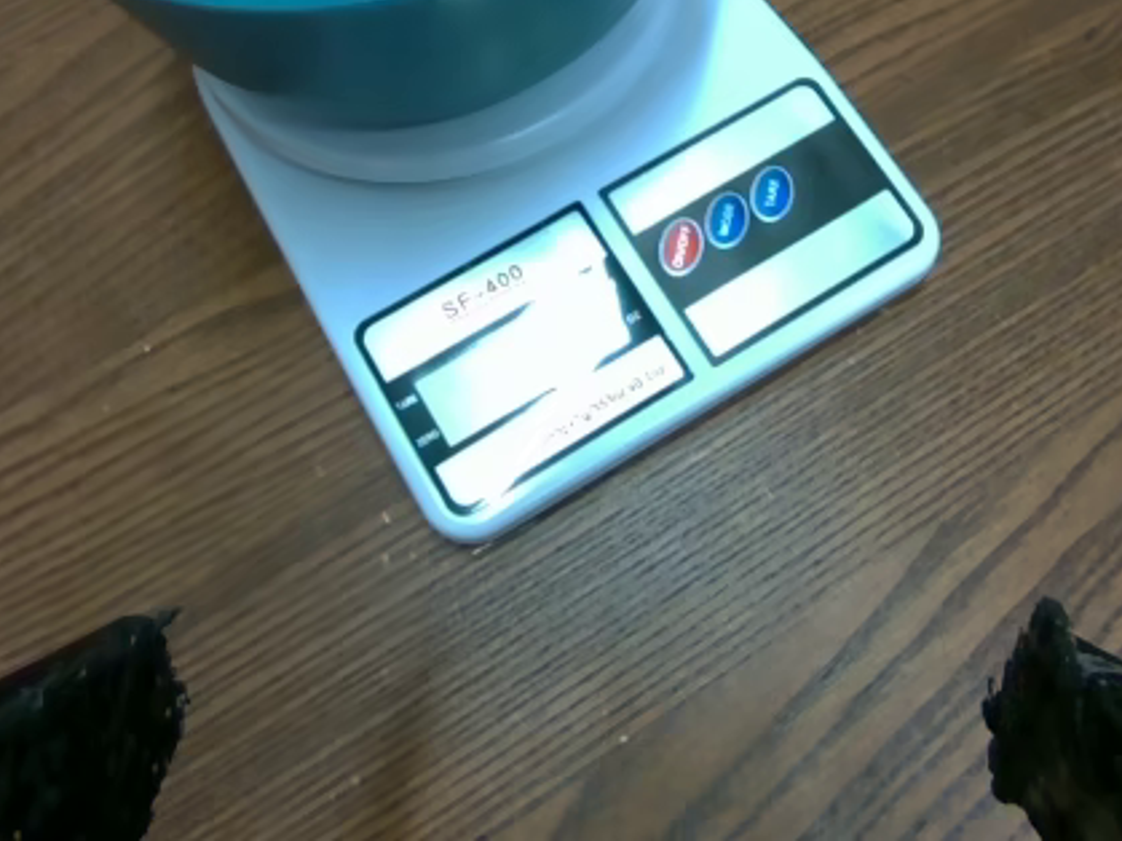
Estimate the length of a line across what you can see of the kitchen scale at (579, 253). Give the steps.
True size ≈ 15.0 cm
Edge pixels: (319, 321), (804, 48)
Size in the image = √((804 − 319)² + (321 − 48)²) = 557 px
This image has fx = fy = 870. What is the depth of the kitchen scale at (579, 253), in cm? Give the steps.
Distance from the camera = focal length × true size / size in the image = 870 × 15.0 / 557 = 23.4 cm
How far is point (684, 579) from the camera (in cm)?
21.4
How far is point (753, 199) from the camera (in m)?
0.229
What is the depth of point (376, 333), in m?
0.220
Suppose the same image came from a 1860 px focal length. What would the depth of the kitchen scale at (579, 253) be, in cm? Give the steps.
Distance from the camera = focal length × true size / size in the image = 1860 × 15.0 / 557 = 50.1 cm
